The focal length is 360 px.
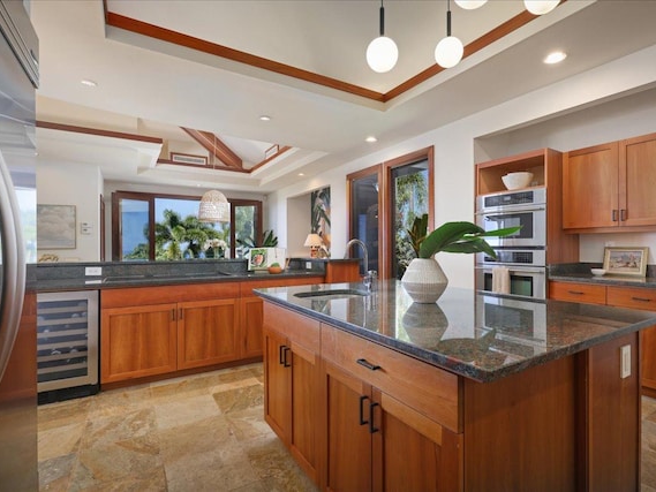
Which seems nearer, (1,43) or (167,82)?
(1,43)

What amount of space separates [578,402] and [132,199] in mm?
8480

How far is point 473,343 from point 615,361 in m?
0.70

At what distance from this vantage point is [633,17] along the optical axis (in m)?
2.04

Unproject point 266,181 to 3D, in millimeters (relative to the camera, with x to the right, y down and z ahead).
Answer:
(-1274, -1367, 7628)

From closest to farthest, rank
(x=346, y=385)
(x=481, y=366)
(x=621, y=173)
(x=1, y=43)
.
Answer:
(x=481, y=366)
(x=1, y=43)
(x=346, y=385)
(x=621, y=173)

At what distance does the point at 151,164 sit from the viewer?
6.26 metres

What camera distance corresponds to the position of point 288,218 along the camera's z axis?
8.01 m

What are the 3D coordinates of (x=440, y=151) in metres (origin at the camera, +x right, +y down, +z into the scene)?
(1.29, -1.07, 4.01)

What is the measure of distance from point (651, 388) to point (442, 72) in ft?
9.61

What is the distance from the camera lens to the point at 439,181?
13.1 ft

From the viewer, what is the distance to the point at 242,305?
11.5 ft

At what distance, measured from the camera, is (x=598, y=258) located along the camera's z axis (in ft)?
10.6

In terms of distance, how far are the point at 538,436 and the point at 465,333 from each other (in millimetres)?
366

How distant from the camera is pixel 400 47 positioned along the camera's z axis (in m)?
2.86

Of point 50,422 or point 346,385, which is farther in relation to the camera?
point 50,422

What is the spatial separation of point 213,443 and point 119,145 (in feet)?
14.6

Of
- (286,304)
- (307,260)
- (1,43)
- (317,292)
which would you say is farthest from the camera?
(307,260)

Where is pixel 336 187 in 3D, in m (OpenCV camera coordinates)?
(0.15, -1.01, 6.15)

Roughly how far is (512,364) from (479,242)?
77cm

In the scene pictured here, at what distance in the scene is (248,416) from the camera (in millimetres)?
2508

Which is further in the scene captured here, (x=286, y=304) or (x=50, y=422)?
(x=50, y=422)

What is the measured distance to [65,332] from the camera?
2.83 m
